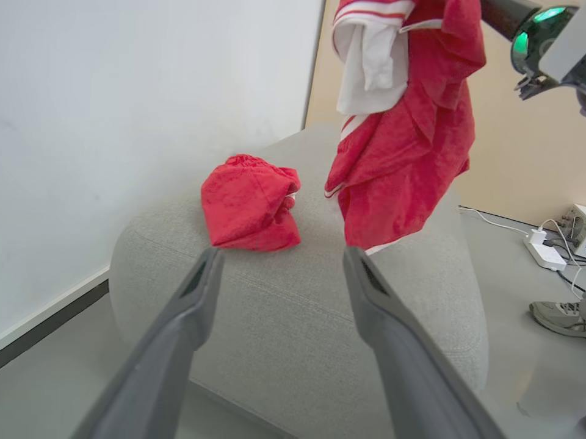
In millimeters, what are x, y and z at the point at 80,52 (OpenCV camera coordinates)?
(-380, -301, 509)

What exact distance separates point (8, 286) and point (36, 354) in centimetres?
16.3

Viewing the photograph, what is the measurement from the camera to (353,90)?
0.272m

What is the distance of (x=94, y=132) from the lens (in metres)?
0.579

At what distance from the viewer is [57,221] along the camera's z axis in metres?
0.555

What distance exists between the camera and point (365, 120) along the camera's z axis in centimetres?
29.7

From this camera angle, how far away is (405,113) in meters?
0.282

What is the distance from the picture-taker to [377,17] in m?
0.234

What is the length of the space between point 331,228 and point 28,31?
56.2cm

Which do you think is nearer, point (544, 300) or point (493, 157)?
point (544, 300)

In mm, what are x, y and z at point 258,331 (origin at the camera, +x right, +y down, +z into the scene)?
(-43, 143, 369)

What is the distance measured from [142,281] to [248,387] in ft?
0.710

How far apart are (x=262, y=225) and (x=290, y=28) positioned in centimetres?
115.3

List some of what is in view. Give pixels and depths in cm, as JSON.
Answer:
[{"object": "power strip", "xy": [543, 253], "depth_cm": 126.3}, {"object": "seat", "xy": [299, 317], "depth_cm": 35.9}]

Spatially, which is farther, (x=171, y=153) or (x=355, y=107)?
(x=171, y=153)

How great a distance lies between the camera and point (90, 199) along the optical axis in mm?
610

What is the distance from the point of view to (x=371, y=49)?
0.804 feet

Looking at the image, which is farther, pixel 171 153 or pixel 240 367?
pixel 171 153
